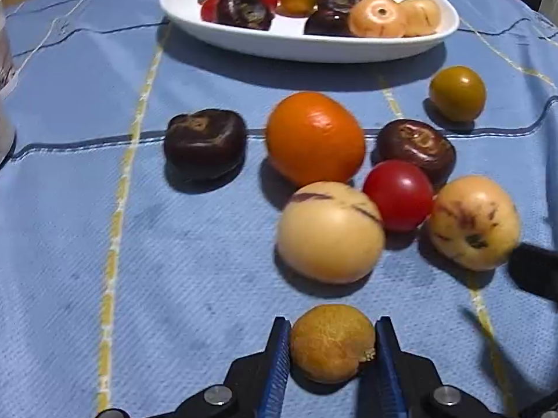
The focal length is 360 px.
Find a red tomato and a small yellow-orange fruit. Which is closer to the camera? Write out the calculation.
Red tomato: at (398, 194), depth: about 14.1 cm
Small yellow-orange fruit: at (333, 349), depth: about 10.6 cm
Depths: 10.6 < 14.1
Answer: small yellow-orange fruit
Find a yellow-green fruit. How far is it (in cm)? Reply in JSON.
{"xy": [457, 92], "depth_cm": 19.3}
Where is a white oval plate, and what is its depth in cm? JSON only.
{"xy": [302, 42], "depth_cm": 18.3}
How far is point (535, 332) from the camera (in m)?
0.143
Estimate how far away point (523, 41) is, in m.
0.297
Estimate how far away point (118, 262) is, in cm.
13.4
